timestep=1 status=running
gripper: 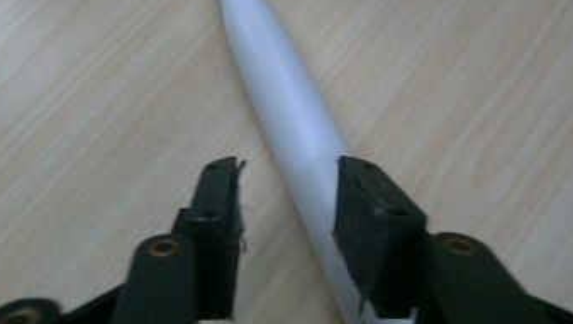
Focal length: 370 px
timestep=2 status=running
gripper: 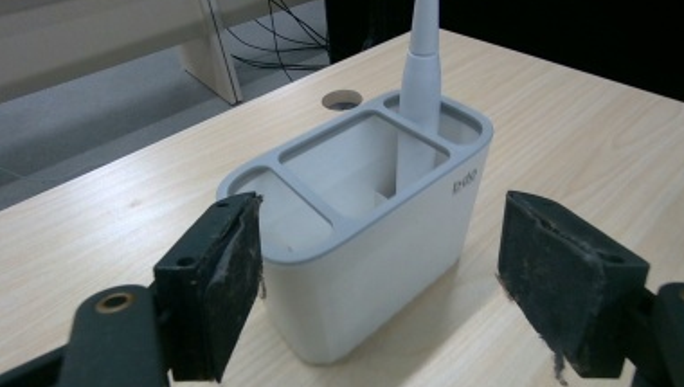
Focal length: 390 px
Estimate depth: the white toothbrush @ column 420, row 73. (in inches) 8.2 in
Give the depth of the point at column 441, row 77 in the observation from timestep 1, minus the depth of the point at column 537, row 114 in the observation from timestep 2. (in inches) -10.7 in
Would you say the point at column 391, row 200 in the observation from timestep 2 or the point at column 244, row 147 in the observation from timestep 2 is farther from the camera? the point at column 244, row 147 in the observation from timestep 2
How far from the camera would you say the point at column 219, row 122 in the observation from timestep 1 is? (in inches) 5.9 in
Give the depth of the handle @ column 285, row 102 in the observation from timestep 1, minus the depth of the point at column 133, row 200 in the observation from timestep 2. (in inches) -8.7 in
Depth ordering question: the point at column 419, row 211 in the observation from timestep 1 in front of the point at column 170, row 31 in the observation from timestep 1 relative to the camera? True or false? true
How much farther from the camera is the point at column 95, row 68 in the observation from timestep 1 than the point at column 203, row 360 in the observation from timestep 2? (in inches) 3.4 in
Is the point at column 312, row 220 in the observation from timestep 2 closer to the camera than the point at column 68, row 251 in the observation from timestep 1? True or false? false
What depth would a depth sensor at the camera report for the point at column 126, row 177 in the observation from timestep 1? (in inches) 5.6 in
